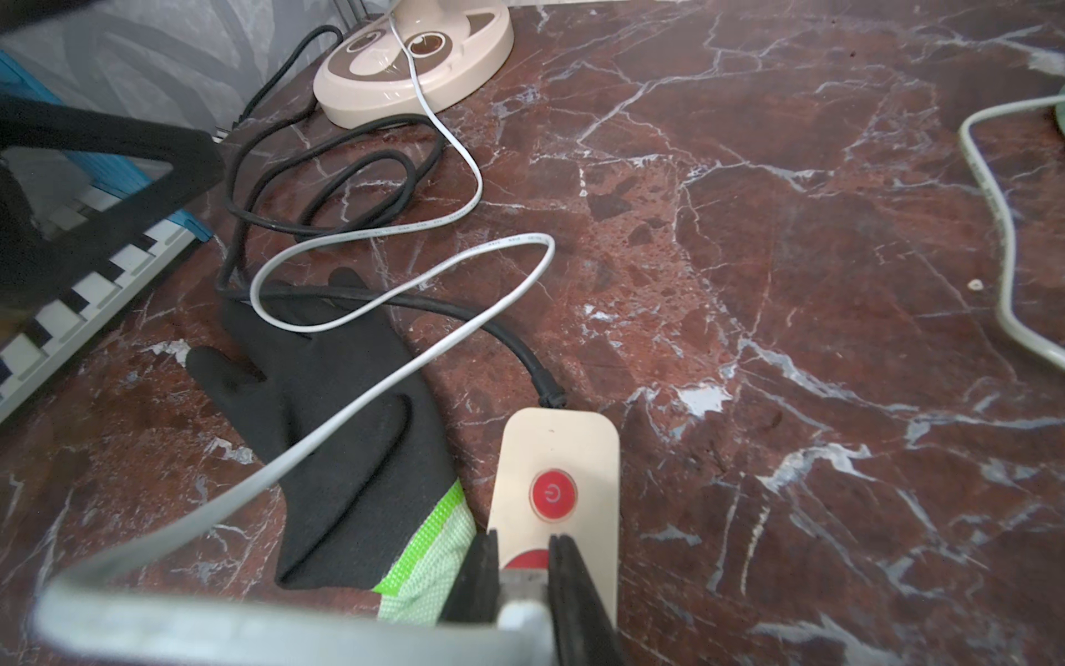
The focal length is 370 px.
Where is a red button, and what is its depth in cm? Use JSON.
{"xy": [553, 494], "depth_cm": 13.5}
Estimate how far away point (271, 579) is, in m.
0.17
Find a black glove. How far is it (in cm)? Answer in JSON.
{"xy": [353, 469], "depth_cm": 16.9}
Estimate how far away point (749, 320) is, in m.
0.18
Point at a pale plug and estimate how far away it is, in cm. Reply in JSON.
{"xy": [521, 583], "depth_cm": 7.9}
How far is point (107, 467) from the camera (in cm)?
22.8
